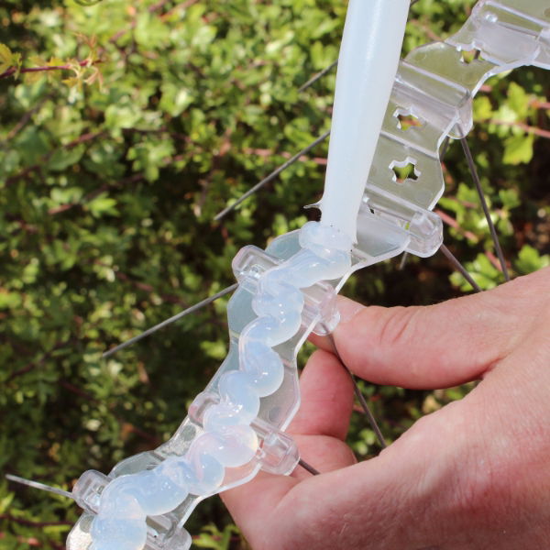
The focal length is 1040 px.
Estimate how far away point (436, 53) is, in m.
0.381
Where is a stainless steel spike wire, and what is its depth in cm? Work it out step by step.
Location: (39, 486)
Edge pixels: (5, 476), (73, 496)
Size in the image = sqrt((73 - 5)^2 + (496 - 476)^2) = 71 px
True size ≈ 2.3 cm
Distance from the camera = focal length * true size / size in the image = 1040 * 2.3 / 71 = 33.7 cm
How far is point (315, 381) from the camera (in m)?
0.424
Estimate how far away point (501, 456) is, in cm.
32.6
